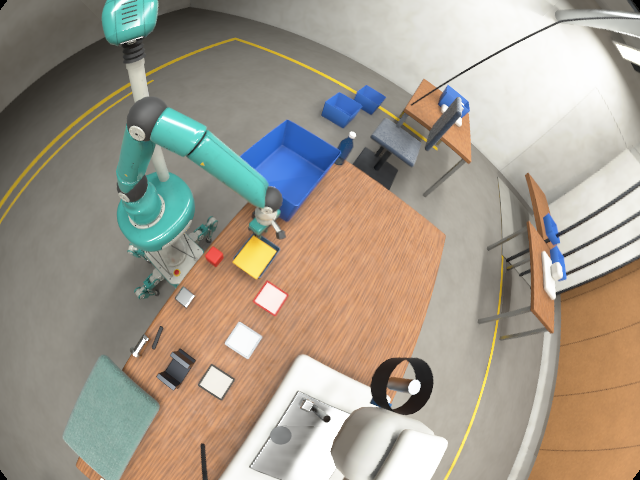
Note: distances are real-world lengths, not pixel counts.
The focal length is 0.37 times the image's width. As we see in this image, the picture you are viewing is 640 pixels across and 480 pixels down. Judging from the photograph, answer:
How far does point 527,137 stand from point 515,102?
780 millimetres

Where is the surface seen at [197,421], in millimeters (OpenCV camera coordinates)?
(-409, 607, 555)

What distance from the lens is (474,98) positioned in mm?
3293

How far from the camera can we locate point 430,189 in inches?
98.56

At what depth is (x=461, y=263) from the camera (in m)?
2.413

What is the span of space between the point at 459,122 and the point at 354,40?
311.5 centimetres

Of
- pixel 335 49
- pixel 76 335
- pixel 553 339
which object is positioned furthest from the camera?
pixel 335 49

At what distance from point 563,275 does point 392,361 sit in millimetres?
2933

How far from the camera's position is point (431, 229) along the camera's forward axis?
1222 mm

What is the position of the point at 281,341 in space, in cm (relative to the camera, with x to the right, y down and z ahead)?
(-13.4, 35.3, 76.8)

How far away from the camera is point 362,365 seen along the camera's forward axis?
0.814m

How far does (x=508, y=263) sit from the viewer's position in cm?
280.8

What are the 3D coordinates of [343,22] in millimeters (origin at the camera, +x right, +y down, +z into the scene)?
(464, -4298, 3284)

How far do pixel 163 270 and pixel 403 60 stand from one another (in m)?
4.976

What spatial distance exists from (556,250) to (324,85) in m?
3.867

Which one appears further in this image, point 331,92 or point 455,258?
point 331,92

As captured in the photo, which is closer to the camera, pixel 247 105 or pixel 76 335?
pixel 76 335

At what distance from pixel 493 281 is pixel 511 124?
323.9cm

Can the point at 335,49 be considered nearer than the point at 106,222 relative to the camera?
No

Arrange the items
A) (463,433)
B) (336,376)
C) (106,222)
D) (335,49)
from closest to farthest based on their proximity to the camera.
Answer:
1. (336,376)
2. (106,222)
3. (463,433)
4. (335,49)

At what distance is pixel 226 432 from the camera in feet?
1.870

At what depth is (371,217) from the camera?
111.2cm

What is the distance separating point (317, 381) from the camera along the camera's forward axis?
0.691 meters
